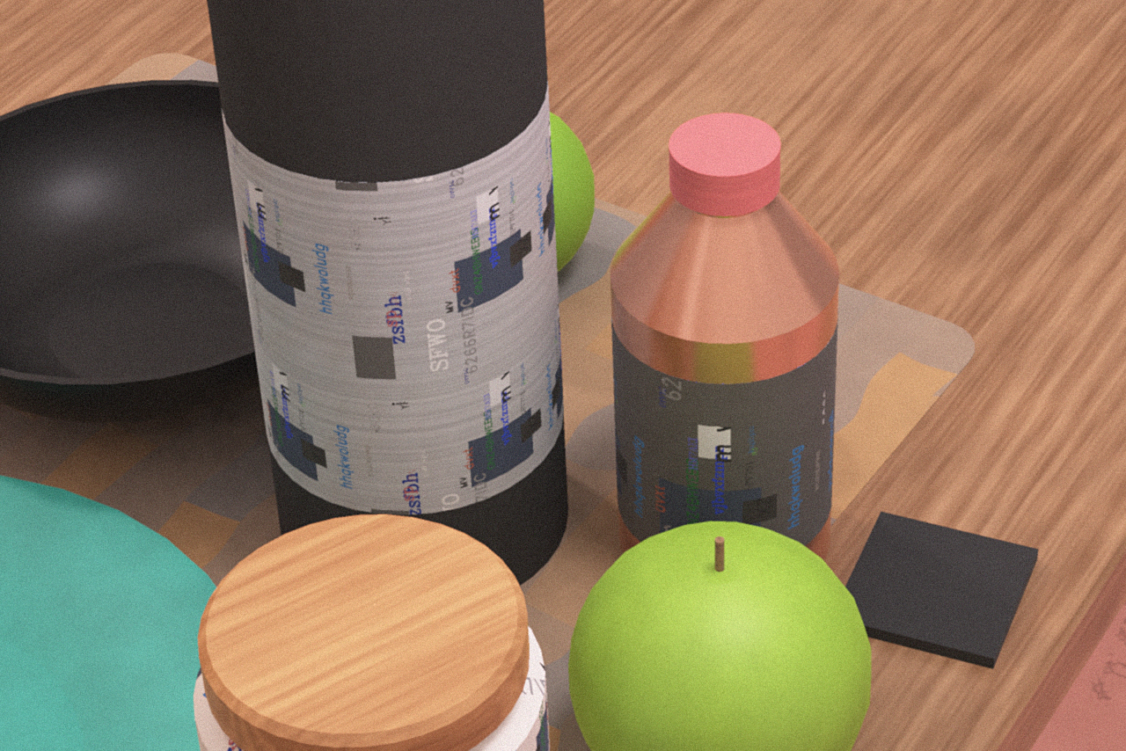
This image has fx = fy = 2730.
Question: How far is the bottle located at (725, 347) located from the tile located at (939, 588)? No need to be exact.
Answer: 11cm.

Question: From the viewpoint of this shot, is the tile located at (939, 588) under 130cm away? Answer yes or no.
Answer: Yes.

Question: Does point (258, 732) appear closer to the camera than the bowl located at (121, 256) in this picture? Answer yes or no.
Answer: Yes.

